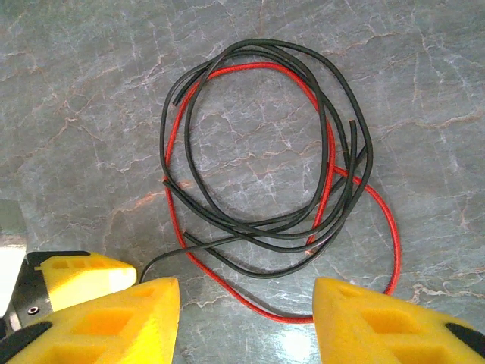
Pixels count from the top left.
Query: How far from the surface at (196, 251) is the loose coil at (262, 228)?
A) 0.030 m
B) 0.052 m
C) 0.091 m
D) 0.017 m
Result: B)
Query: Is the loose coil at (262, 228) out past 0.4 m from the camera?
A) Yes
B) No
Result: B)
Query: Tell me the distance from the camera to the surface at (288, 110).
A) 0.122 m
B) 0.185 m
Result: B)
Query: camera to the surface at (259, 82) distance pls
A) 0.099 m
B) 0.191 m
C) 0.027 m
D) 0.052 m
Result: B)
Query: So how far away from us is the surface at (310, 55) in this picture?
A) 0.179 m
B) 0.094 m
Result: A)
